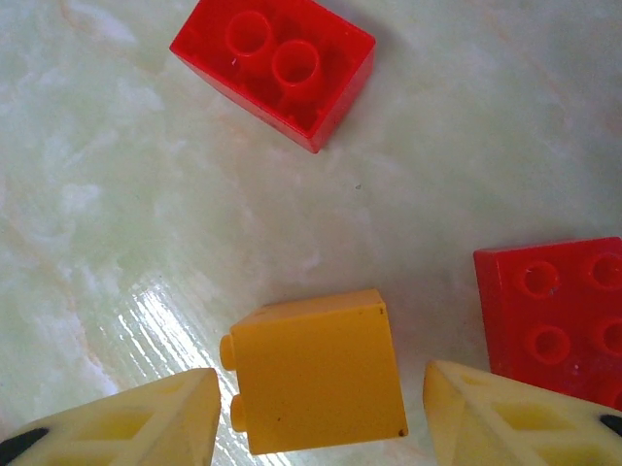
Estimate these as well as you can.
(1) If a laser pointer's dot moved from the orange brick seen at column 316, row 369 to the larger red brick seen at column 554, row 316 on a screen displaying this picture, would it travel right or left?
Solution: Right
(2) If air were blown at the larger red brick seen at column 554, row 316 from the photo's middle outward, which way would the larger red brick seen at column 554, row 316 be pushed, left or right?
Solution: Right
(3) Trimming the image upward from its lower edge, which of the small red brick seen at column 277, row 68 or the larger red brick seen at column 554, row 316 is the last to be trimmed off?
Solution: The small red brick
